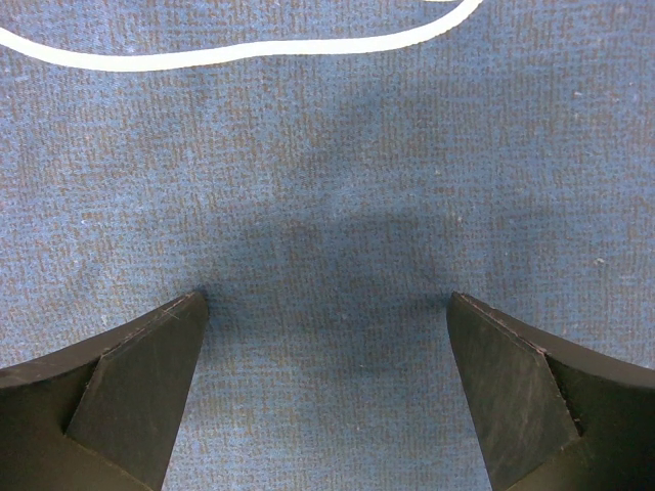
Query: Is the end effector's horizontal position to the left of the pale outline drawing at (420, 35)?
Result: yes
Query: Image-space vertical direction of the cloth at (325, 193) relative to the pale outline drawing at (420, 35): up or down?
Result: down
